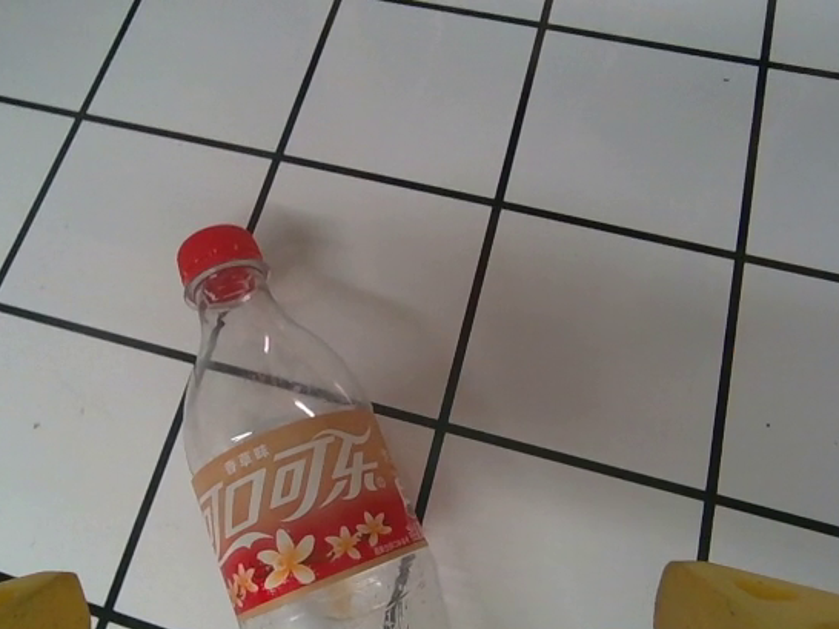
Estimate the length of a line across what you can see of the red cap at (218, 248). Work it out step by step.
True size ≈ 2.8 cm
Edge pixels: (178, 262), (253, 237)
Apparent size = √((253 − 178)² + (262 − 237)²) = 79 px
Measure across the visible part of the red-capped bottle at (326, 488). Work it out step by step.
True size ≈ 5.7 cm
Edge pixels: (207, 527), (392, 467)
Apparent size = √((392 − 207)² + (527 − 467)²) = 194 px
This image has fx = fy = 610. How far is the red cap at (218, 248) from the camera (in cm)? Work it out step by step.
Depth = focal length × true size / apparent size = 610 × 2.8 / 79 = 21.6 cm
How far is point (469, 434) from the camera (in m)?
0.230
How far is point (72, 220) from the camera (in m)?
0.269
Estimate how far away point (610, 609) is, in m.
0.209
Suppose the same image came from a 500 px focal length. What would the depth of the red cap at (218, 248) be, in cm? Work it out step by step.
Depth = focal length × true size / apparent size = 500 × 2.8 / 79 = 17.7 cm
